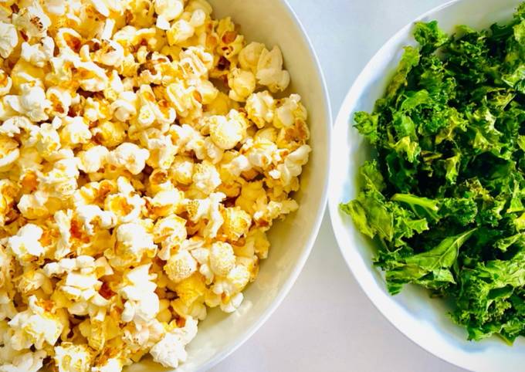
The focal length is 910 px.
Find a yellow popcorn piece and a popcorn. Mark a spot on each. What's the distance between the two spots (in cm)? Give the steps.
Yellow popcorn piece: at (35, 326), depth ~ 50.1 cm
Popcorn: at (140, 295), depth ~ 50.5 cm
Offset in the image plane ~ 6.0 cm
Depth offset = 50.5 - 50.1 = 0.4 cm
Distance = sqrt(offset in the image plane**2 + depth offset**2) = sqrt(6.0**2 + 0.4**2) = 6.0 cm
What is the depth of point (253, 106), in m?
0.532
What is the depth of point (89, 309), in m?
0.514
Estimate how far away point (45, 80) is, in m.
0.521
